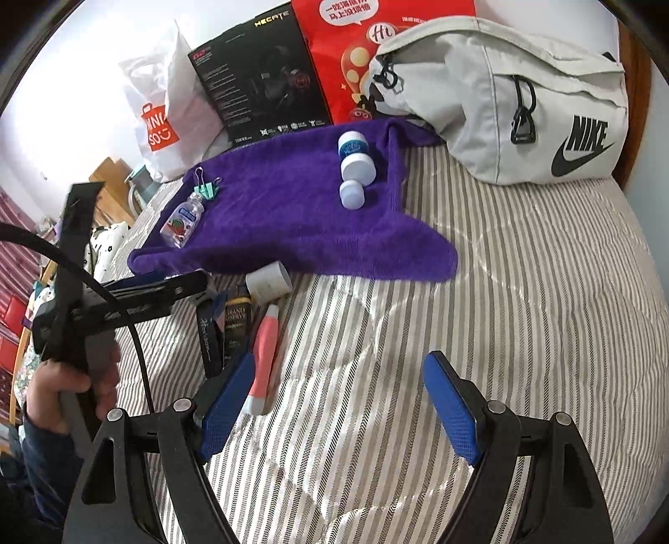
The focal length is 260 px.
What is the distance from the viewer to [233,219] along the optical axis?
29.5 centimetres

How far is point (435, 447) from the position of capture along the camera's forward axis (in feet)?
0.432

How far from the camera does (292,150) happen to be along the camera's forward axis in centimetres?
32.6

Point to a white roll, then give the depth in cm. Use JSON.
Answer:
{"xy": [270, 283], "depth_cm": 20.2}

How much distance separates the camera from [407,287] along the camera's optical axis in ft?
0.639

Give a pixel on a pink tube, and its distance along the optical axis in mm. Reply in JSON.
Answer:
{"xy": [264, 356], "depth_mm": 182}

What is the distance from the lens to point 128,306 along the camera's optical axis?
13.3 centimetres

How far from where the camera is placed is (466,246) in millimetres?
201

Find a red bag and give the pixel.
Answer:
(356, 55)

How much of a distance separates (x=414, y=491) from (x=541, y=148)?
12.01 inches

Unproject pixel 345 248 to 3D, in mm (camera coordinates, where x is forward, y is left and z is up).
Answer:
(189, -5, 27)

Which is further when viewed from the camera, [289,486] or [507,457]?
[289,486]

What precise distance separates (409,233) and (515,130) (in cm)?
15.0

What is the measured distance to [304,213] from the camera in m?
0.264

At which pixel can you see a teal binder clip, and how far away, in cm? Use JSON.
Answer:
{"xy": [208, 191], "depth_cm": 33.4}

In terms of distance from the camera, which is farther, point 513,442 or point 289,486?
point 289,486

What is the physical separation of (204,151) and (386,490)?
573 millimetres

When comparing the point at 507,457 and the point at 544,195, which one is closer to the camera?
the point at 507,457

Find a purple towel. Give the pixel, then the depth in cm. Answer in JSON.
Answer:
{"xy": [293, 218], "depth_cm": 26.4}

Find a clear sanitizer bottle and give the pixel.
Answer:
(183, 222)

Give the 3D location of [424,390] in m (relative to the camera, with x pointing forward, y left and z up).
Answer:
(0.154, -0.056, -0.070)

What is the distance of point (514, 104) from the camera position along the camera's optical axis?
5.68 inches

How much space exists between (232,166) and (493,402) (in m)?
0.429
